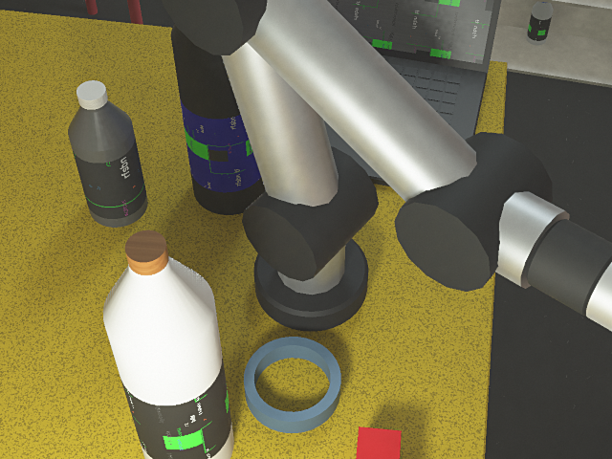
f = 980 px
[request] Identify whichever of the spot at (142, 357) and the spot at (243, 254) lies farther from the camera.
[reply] The spot at (243, 254)
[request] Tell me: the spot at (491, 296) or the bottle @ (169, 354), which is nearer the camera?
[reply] The bottle @ (169, 354)
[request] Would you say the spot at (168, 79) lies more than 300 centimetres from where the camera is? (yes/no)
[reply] No
